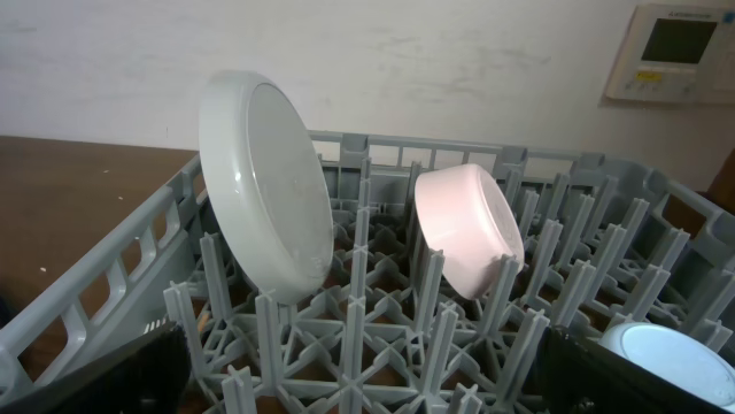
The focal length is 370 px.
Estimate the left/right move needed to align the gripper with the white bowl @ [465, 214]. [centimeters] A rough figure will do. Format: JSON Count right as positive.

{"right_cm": 7}

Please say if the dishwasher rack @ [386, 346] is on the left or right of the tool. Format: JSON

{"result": "right"}

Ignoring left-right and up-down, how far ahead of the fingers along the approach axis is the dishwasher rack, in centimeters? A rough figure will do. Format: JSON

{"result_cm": 13}

